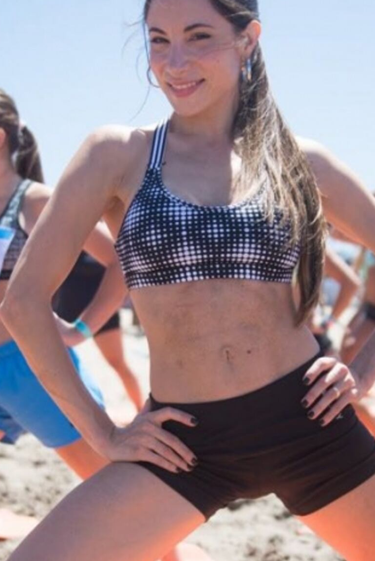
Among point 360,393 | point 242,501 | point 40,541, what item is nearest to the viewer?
point 40,541

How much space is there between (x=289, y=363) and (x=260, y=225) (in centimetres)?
34

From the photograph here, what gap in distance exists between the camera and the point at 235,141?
8.02 feet

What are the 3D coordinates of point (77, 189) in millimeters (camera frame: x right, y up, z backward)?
(-249, 205, -2207)

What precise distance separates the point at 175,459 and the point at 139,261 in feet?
1.51

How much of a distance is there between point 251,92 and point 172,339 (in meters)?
0.69

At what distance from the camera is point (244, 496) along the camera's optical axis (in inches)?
91.5

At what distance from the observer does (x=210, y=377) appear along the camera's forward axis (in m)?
2.22

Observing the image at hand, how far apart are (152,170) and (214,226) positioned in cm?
21

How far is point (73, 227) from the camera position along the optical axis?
2.20 meters

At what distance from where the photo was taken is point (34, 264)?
7.16 feet

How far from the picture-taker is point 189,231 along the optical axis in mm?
2176

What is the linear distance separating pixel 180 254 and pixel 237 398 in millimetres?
357

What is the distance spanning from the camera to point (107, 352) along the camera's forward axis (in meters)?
7.15

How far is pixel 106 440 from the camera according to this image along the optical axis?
220 cm

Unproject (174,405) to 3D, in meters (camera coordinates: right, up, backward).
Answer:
(-0.03, -0.29, -2.24)

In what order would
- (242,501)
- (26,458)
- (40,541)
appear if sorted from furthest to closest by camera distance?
1. (26,458)
2. (242,501)
3. (40,541)

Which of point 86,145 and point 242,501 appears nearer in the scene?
point 86,145

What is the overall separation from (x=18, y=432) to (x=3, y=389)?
294 mm

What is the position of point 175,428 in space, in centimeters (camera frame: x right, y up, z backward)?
(-3, -34, -220)

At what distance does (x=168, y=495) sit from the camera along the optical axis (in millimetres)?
2124

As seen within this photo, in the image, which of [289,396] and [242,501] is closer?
[289,396]

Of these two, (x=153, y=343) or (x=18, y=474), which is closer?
(x=153, y=343)
